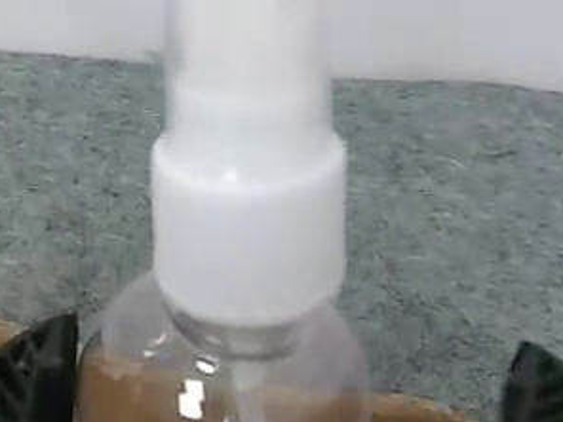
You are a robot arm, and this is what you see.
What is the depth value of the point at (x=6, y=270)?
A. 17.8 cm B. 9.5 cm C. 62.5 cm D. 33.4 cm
D
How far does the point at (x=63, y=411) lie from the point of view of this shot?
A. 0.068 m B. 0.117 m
B
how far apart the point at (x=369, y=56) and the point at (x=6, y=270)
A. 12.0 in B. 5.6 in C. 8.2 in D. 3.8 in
C
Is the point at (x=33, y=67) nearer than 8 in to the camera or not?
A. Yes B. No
B
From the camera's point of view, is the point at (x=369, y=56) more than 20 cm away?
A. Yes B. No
A
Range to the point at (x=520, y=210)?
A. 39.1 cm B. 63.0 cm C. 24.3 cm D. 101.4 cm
A
